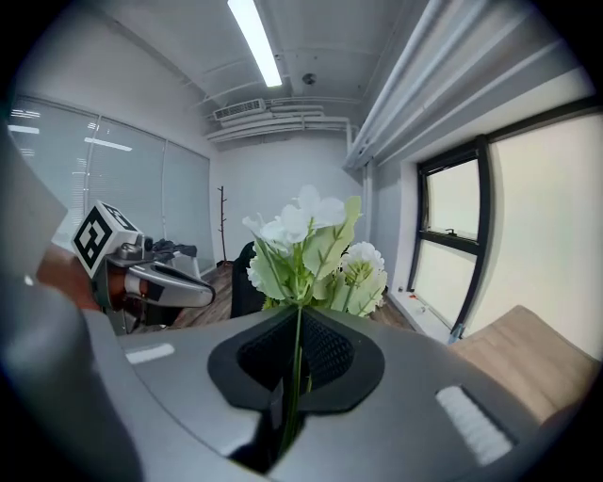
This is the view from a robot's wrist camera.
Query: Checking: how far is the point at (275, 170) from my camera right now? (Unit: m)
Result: 2.58
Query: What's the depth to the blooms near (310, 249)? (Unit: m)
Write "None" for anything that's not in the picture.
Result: 0.11
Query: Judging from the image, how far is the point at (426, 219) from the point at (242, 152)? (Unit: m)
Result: 3.34
